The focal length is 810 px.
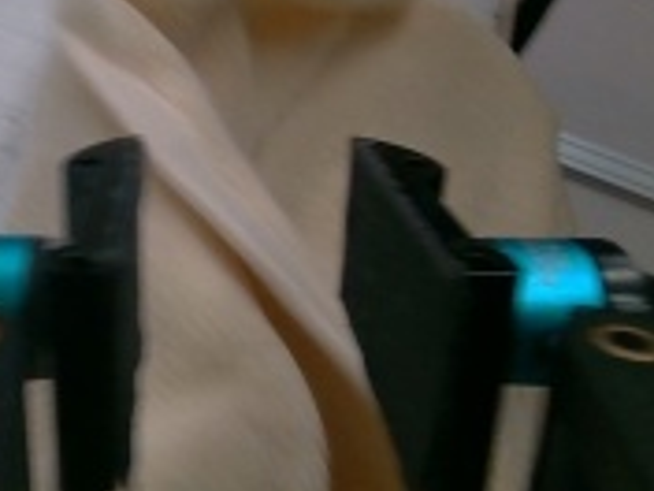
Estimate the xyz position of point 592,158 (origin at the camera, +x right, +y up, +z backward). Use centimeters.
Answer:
(40.1, 13.9, -134.0)

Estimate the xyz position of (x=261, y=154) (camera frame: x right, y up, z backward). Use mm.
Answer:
(-23, 32, -281)

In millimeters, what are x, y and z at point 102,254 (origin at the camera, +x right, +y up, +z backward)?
(-22, -1, -76)

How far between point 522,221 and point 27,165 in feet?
0.548

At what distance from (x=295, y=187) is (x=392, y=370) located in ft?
0.601

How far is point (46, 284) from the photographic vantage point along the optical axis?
7.5cm

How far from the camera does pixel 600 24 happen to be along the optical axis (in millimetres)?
1236

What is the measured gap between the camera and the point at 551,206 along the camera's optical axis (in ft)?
0.997

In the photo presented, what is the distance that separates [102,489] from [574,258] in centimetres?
5.1

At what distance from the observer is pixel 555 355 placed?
3.10 inches

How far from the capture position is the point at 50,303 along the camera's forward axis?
0.075 meters

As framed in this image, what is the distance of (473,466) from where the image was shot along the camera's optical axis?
0.087 m

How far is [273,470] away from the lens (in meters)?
0.119

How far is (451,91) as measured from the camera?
0.323 metres

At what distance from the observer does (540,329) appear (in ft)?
0.269
